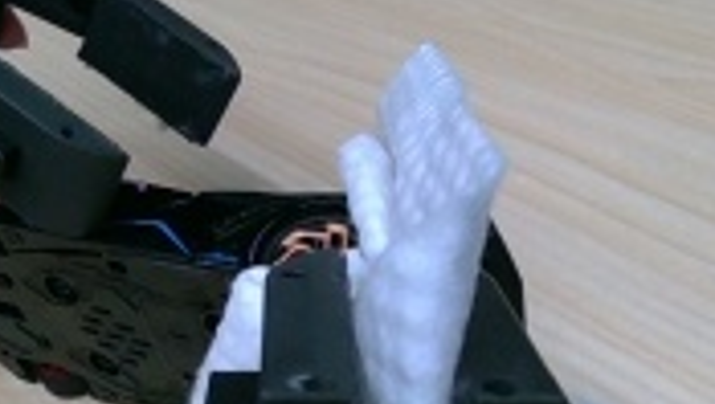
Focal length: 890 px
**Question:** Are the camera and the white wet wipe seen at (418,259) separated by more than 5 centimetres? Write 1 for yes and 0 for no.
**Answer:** 1

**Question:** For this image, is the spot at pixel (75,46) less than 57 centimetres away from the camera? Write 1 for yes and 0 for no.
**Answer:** 1

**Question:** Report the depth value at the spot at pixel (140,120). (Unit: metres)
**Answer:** Roughly 0.341 metres.

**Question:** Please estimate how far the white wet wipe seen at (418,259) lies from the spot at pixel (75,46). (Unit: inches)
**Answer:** About 13.7 inches, straight-line.

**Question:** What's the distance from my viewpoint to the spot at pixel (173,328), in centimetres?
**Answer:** 18.9 centimetres or so.

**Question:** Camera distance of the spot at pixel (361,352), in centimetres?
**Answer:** That's 9.0 centimetres.

